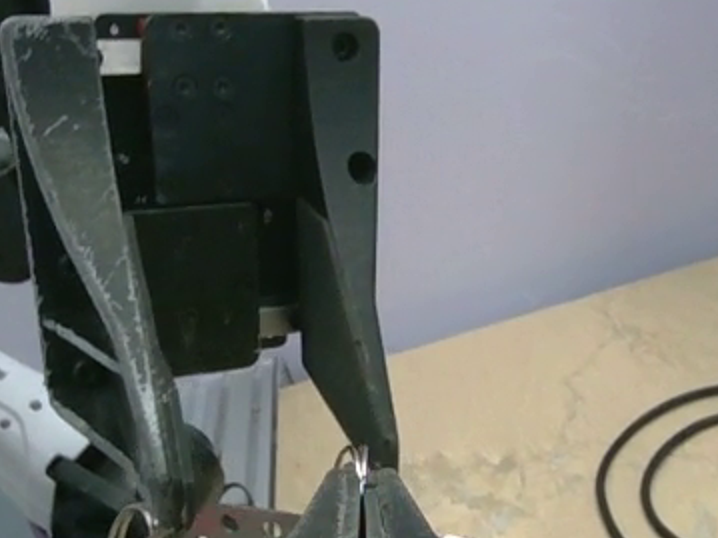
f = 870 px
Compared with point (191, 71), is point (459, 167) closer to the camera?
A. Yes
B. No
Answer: B.
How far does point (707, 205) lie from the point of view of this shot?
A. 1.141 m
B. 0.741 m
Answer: B.
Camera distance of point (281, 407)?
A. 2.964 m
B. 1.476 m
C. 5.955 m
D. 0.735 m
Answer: D.
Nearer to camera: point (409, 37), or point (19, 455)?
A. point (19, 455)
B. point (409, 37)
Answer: A.
